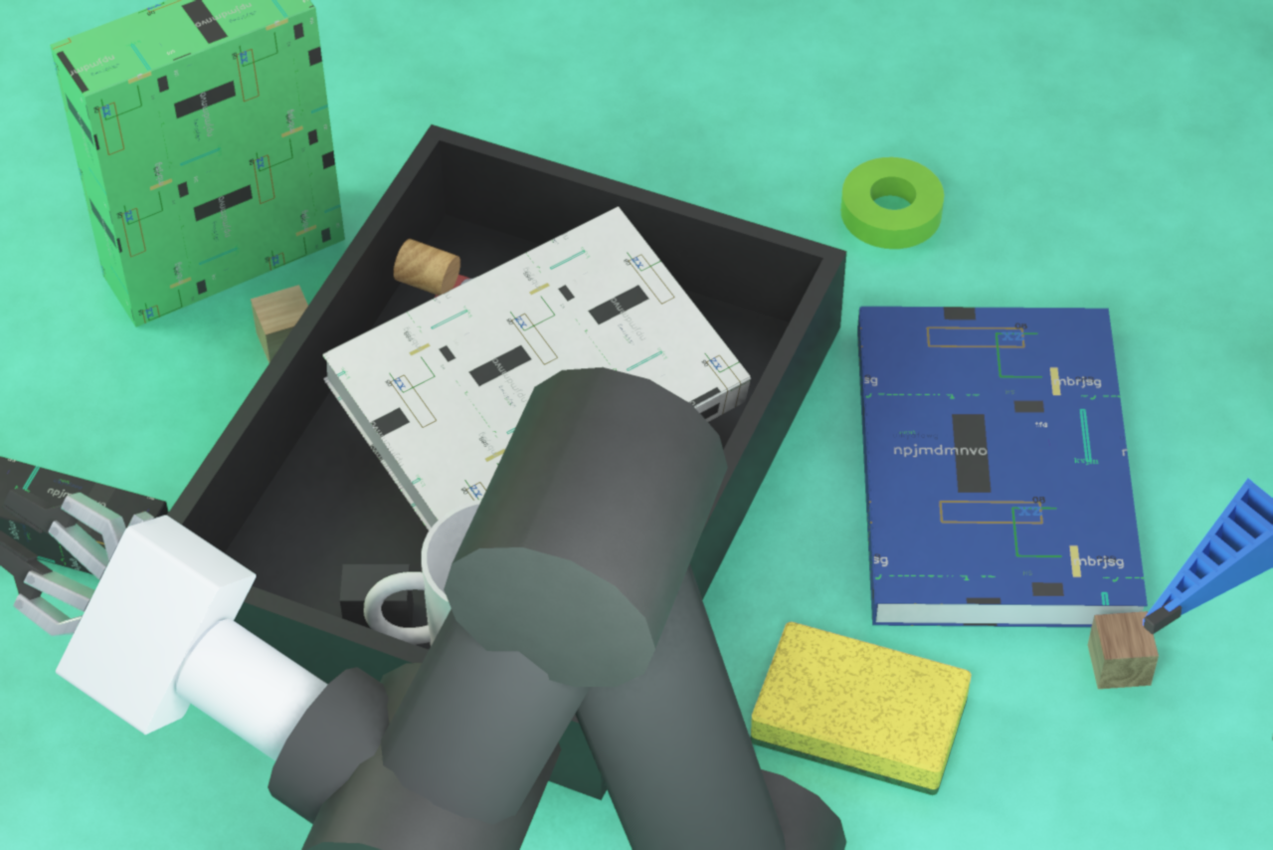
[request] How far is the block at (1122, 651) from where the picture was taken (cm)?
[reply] 160 centimetres.
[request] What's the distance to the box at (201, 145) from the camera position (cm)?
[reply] 172 centimetres.
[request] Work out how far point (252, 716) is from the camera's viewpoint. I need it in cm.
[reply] 131 centimetres.
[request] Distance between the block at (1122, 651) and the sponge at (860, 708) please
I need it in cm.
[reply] 16 centimetres.
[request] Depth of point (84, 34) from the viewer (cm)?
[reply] 167 centimetres.
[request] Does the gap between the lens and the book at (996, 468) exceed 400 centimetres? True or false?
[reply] False.
